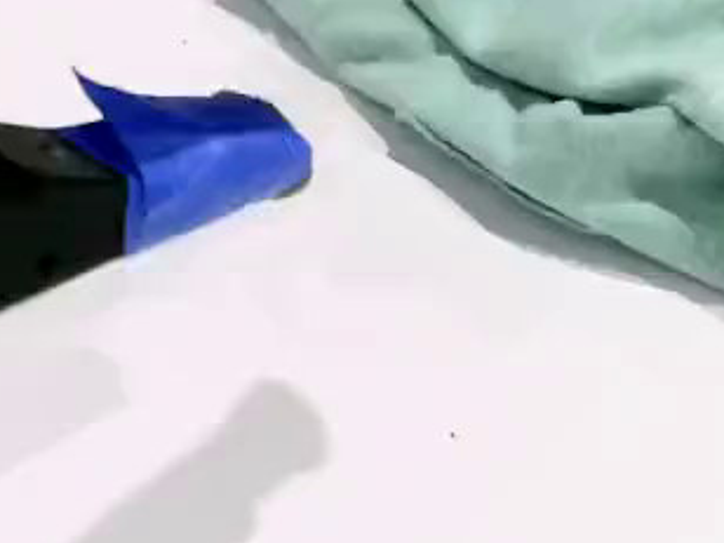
Comparing the surface at [407, 118] and the surface at [372, 436], the more distant object is the surface at [407, 118].
Looking through the camera, the surface at [678, 212] is about 17 cm away.
The distance from the camera to the surface at [146, 351] is 17 cm.
